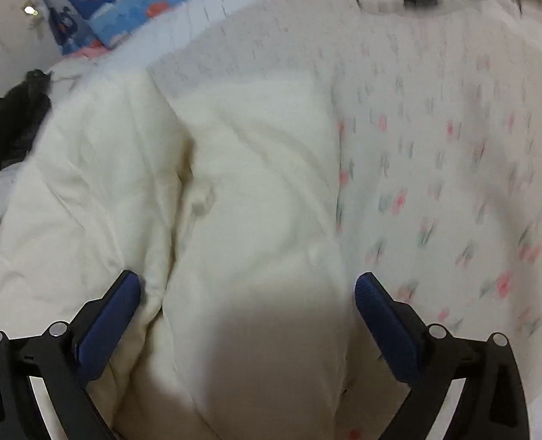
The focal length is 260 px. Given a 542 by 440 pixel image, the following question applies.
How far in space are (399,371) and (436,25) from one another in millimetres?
415

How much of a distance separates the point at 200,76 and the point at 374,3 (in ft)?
1.176

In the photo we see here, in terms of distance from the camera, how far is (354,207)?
17.6 cm

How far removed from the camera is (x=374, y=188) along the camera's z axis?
0.177m

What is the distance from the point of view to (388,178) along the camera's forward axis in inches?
6.97

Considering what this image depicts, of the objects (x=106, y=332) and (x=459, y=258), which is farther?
(x=459, y=258)

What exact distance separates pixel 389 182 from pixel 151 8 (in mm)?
1045

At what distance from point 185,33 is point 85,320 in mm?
722

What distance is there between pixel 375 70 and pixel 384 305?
25.1cm

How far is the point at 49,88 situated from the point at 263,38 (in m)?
0.892

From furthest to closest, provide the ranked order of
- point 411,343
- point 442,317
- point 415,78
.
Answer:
1. point 415,78
2. point 442,317
3. point 411,343

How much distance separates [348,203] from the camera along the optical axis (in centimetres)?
17.9

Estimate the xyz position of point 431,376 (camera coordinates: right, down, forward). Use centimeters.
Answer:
(4.5, 4.3, 5.2)

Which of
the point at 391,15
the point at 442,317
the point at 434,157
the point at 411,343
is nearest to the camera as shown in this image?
the point at 411,343

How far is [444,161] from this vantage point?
16.5 cm

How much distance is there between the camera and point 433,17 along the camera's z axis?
25.1cm

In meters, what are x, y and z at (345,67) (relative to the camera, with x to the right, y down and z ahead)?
(0.089, -0.170, 0.252)

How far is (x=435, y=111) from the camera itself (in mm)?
183

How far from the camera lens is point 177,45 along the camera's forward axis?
0.532m

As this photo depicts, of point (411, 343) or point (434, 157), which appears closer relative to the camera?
point (411, 343)

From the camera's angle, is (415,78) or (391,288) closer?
(391,288)

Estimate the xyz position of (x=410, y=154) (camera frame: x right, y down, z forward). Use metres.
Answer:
(0.109, -0.048, 0.178)

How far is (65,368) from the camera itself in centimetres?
4.4
